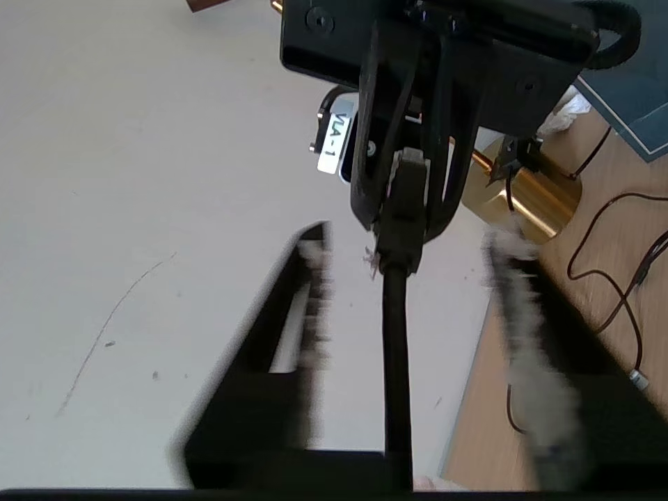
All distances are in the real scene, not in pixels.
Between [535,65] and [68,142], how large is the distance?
1.394 feet

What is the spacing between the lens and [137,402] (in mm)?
412

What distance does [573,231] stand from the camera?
1.803 feet

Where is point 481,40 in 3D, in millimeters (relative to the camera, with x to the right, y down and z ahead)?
(52, -73, 154)

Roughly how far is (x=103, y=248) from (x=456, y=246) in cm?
42.1

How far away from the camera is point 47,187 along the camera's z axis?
0.424 metres

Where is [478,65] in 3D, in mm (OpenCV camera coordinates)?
(51, -65, 155)

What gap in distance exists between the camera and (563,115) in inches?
25.74

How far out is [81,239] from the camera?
1.394 feet

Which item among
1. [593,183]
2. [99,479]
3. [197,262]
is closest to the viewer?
[99,479]

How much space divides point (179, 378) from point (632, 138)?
0.539 meters

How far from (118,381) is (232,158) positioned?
24.8 centimetres

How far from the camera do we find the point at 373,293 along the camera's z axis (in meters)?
0.542

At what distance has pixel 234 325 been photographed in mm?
464

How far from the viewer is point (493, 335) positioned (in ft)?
1.912

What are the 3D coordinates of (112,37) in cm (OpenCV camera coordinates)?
(-22.4, -21.8, 48.1)

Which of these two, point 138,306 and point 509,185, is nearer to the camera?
point 138,306

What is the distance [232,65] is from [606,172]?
47.7cm

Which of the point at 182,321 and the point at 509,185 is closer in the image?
the point at 182,321

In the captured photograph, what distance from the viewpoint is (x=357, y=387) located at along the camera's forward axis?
505 millimetres

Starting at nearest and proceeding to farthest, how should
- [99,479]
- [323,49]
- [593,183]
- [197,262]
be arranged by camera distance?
[323,49]
[99,479]
[197,262]
[593,183]

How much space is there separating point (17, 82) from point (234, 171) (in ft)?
0.666

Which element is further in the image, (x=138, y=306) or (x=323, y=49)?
(x=138, y=306)
